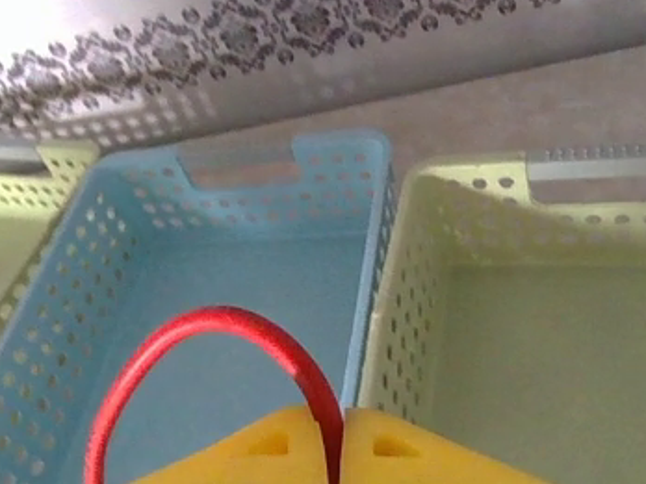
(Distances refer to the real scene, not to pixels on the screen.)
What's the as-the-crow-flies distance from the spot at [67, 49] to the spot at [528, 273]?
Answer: 40.4 centimetres
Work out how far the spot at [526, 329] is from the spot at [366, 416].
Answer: 34.3 centimetres
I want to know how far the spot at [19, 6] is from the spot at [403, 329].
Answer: 40.5 centimetres
